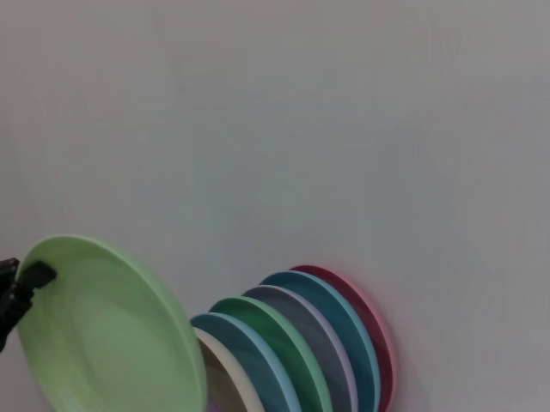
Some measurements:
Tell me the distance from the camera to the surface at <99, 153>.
84.3 cm
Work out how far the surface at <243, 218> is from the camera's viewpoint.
64.9 cm
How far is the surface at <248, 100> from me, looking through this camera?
60.0 cm
